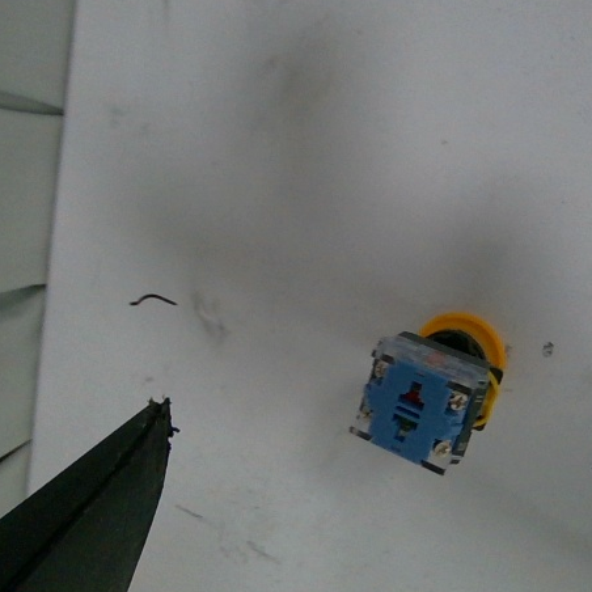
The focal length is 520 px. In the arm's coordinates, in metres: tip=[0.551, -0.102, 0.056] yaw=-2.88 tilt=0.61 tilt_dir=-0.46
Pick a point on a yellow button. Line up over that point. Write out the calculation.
Yellow button: at (425, 402)
Going straight down, the gripper lands at: (494, 312)
Error right in the image ≈ -0.006 m
Error up in the image ≈ -0.017 m
Image right, in the arm's axes = (cos(yaw), sin(yaw)) = (cos(-2.88), sin(-2.88)) = (-0.966, -0.259)
Image up, in the arm's axes = (-sin(yaw), cos(yaw)) = (0.259, -0.966)
Move = error right × image right + error up × image up = -0.006 × (-0.966, -0.259) + (-0.017) × (0.259, -0.966) = (0.001, 0.018) m
Target = tip + move = (0.551, -0.102) + (0.001, 0.018) = (0.552, -0.084) m
Length of the move = √(0.001² + 0.018²) = 0.018 m
Already lined up (within 0.02 m)? 0.018 < 0.02, so yes
